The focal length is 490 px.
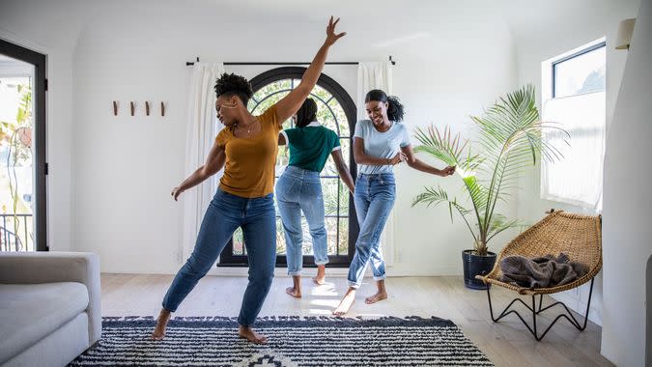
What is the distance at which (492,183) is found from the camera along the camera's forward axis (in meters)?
4.05

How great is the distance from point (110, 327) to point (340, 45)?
3.01 metres

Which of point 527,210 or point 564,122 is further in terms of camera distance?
point 527,210

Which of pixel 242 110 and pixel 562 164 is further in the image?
pixel 562 164

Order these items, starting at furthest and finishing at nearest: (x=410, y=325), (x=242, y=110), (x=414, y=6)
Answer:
1. (x=414, y=6)
2. (x=410, y=325)
3. (x=242, y=110)

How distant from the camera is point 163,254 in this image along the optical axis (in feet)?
15.2

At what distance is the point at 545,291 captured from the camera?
9.30 ft

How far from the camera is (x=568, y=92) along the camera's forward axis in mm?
3910

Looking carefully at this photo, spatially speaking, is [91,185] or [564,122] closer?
[564,122]

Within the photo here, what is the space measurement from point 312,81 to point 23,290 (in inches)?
69.4

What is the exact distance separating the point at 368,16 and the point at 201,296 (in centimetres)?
281

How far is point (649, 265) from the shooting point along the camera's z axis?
7.57ft

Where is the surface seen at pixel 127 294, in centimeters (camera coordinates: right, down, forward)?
(-156, 87, 389)

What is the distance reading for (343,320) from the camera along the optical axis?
3.24 m

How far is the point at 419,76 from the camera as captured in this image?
457cm

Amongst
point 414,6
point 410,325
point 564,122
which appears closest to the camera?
point 410,325

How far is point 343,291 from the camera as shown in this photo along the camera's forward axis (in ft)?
13.3

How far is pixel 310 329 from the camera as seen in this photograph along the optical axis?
3.04 m

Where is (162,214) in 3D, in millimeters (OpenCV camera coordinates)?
(-1528, 294, 4629)

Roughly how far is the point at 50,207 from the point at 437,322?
3343 millimetres

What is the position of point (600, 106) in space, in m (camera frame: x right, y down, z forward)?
(1.83, -0.51, 3.30)

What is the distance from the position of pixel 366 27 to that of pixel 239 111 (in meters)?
2.37

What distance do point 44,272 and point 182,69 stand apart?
2468 millimetres
